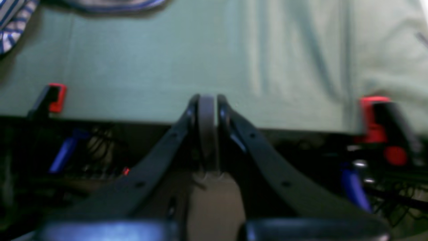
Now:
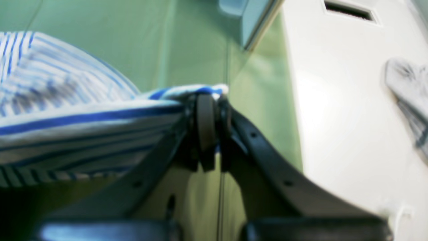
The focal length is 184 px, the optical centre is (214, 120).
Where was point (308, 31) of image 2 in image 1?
out of view
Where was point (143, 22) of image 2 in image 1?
out of view
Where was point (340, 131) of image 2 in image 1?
out of view
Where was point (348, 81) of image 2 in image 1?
out of view
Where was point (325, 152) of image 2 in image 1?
out of view
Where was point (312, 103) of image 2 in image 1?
out of view
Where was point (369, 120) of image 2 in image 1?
out of view
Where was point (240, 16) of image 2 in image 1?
out of view
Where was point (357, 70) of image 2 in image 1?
out of view
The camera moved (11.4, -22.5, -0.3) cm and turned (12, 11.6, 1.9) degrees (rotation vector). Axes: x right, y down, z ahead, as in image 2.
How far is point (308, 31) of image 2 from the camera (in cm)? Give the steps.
Same point in image 1: out of view, so can't triangulate
Depth ≈ 51.3 cm
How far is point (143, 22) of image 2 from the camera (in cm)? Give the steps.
Same point in image 1: out of view, so can't triangulate
Depth ≈ 39.3 cm
